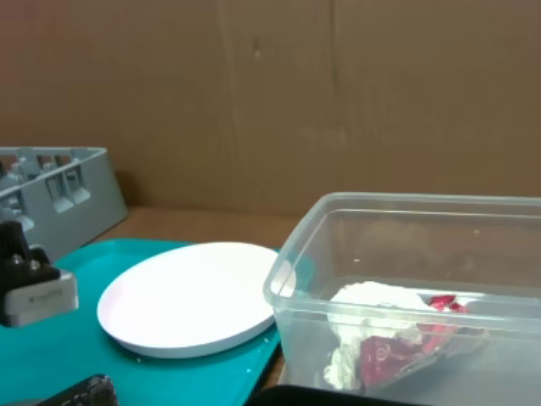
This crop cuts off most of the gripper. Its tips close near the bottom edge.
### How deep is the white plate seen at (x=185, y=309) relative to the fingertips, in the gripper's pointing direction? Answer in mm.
Still 303mm.

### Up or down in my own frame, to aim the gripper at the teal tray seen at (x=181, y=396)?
Go down.

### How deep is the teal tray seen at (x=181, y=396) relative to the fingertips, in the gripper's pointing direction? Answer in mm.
Still 195mm.

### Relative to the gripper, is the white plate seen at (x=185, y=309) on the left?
yes

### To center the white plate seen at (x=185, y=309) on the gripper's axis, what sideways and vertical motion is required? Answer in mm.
It's 149mm left and 184mm down.

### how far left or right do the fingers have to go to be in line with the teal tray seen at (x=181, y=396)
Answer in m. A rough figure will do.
About 0.12m left, I think.

